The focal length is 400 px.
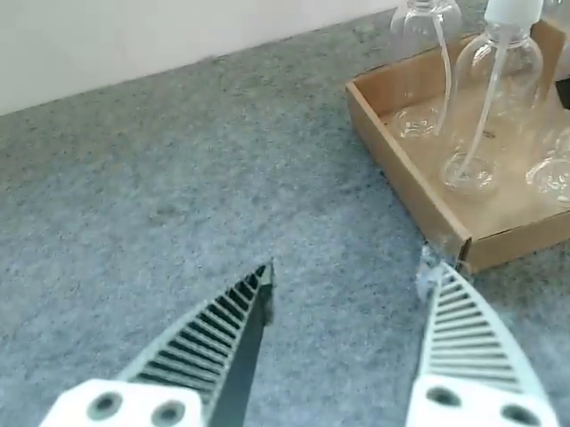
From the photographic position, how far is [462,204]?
10.02 inches

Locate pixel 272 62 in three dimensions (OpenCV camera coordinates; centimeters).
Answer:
(-1.2, -14.6, 39.2)

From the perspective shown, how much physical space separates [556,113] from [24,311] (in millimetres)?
392

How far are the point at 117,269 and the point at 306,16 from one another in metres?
0.304

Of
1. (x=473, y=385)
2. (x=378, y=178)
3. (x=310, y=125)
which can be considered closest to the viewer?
(x=473, y=385)

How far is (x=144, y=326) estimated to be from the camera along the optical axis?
24.7 centimetres

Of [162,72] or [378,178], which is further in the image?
[162,72]

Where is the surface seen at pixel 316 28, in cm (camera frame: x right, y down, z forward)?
(3.2, -19.1, 41.6)

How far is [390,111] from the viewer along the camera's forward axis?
31.4 centimetres

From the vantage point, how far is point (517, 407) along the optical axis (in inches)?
2.81

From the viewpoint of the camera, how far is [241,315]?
0.108 metres

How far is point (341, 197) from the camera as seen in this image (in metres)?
0.278

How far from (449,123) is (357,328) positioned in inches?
6.77

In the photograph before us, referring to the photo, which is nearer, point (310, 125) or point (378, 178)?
point (378, 178)

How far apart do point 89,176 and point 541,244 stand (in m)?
0.333

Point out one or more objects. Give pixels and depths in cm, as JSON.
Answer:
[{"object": "carpet", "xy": [133, 179], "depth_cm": 33.0}]

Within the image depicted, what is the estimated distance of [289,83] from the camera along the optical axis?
367 millimetres

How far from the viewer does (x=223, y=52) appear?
1.385 ft
